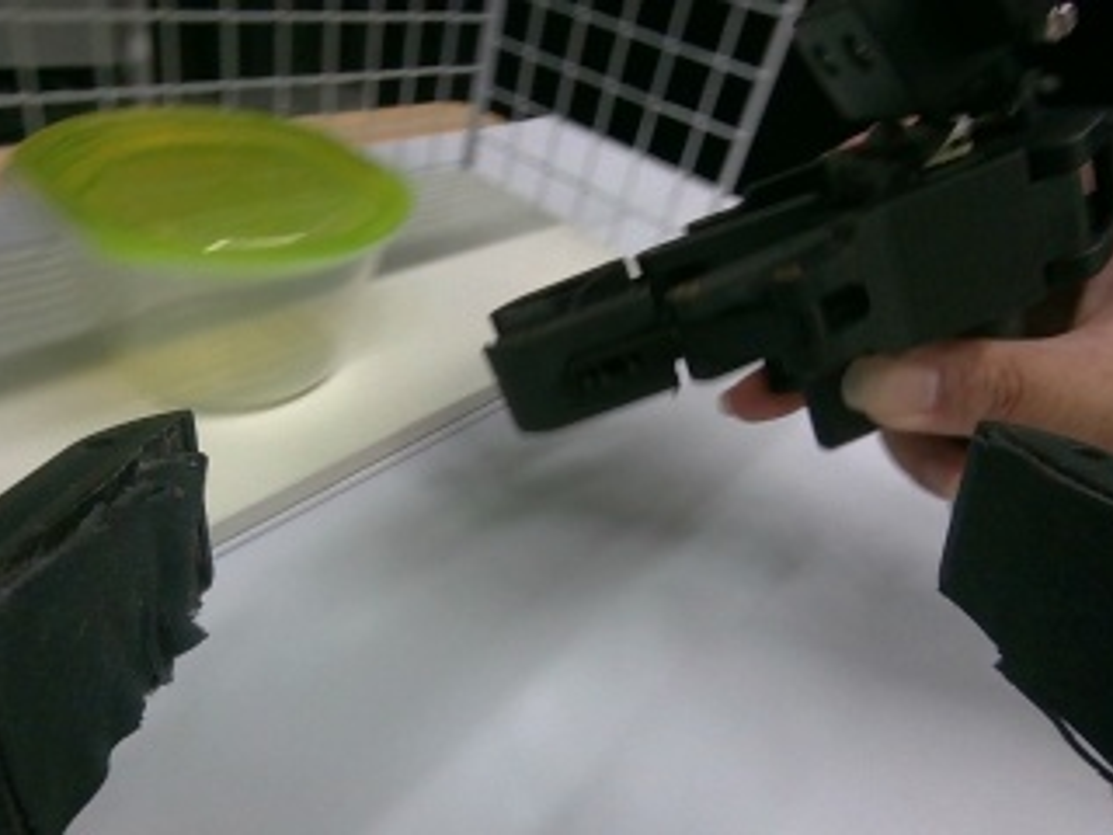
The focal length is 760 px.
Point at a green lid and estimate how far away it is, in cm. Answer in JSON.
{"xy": [213, 189], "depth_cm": 23.1}
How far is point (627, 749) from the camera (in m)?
0.188
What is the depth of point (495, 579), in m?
0.222
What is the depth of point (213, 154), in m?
0.243
